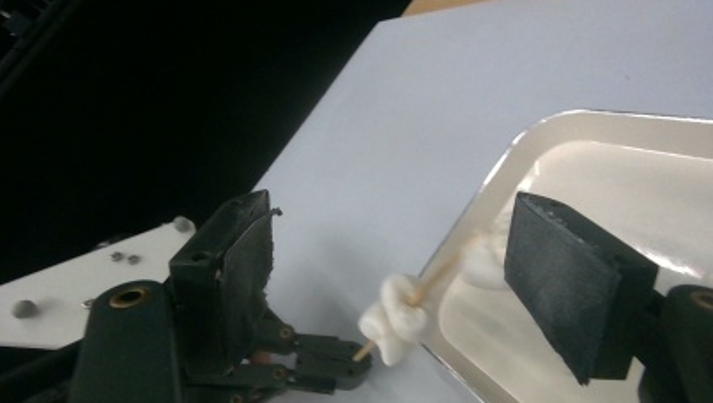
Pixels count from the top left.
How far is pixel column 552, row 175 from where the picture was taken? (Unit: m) 0.216
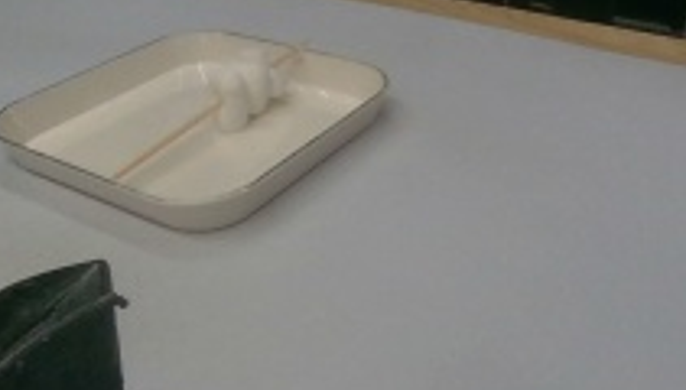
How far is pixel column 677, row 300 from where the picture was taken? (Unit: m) 0.236
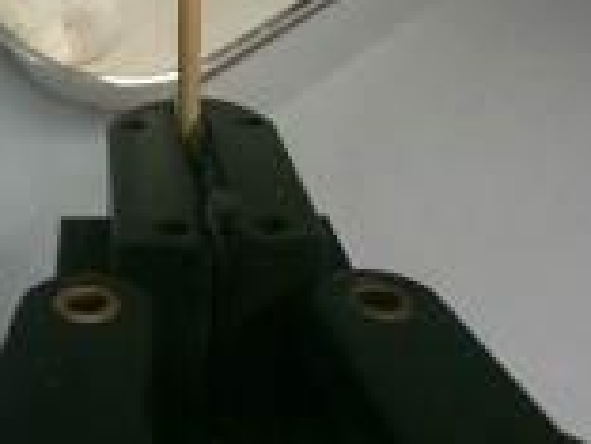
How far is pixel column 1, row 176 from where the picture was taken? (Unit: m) 0.158
